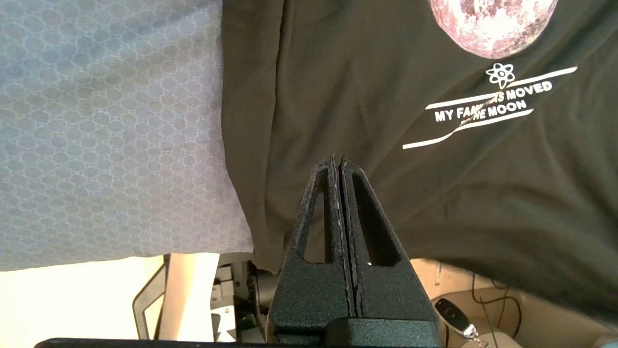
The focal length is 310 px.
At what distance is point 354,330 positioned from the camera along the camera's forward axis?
0.066m

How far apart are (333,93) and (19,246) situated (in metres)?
0.211

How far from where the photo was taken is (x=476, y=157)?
0.247 meters

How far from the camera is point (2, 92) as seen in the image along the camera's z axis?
142 mm

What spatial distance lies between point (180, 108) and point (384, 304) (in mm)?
150

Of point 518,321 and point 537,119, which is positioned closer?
point 537,119

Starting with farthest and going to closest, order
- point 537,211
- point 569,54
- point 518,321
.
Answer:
point 518,321
point 537,211
point 569,54

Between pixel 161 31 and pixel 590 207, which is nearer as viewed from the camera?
pixel 161 31

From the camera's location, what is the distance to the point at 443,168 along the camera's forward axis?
239mm

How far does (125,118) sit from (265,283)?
0.614 meters

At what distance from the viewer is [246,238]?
0.778ft

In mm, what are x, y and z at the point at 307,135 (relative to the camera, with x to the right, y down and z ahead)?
(-2, -26, 188)

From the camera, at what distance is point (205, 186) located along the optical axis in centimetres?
20.0

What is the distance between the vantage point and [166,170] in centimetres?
18.6

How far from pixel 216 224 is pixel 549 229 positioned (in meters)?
0.314

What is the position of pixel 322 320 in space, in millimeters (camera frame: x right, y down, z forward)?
(3, 32, 71)

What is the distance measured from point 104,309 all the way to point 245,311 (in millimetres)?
307

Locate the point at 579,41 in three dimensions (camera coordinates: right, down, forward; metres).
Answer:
(0.217, -0.110, 0.250)

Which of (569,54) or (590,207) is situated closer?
(569,54)

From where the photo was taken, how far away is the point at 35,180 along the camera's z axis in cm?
16.5

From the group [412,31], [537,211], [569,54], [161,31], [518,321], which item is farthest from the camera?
[518,321]

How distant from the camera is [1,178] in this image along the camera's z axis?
0.524ft

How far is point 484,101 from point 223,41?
18.7 centimetres
